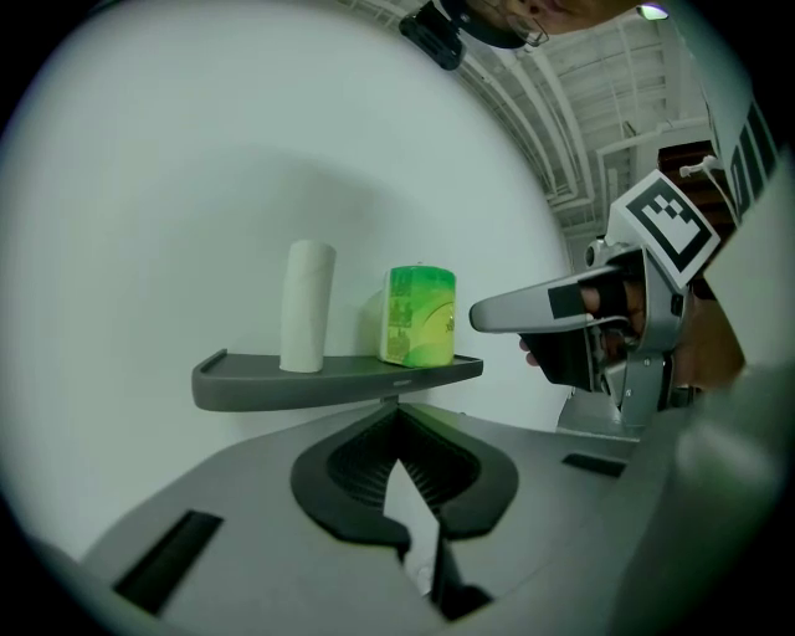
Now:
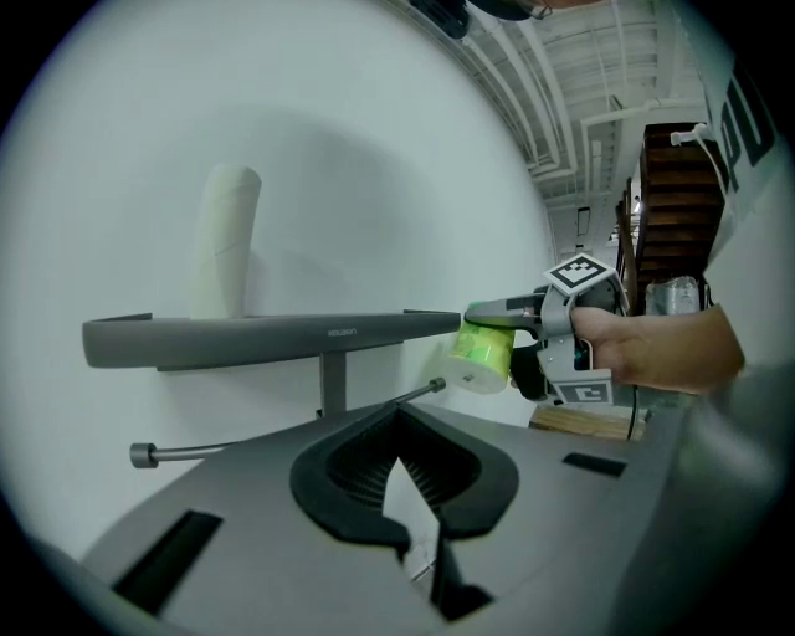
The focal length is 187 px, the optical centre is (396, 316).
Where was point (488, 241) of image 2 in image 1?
[510, 282]
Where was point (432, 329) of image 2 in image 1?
[464, 376]
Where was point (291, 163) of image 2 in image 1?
[346, 226]
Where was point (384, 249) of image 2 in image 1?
hidden
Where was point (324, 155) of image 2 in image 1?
[372, 218]
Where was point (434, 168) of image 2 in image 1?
[461, 219]
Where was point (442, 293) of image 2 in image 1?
[468, 335]
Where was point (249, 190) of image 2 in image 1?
[330, 266]
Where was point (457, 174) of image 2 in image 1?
[481, 222]
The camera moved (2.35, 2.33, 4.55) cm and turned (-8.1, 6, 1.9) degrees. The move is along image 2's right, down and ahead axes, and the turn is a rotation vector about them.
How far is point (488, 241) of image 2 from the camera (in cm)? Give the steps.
Same point in image 1: (510, 282)
Lens distortion: too large to triangulate
Depth ≈ 47.6 cm
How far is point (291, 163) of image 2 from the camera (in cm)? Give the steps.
Same point in image 1: (346, 226)
Lens distortion: too large to triangulate
Depth ≈ 15.7 cm
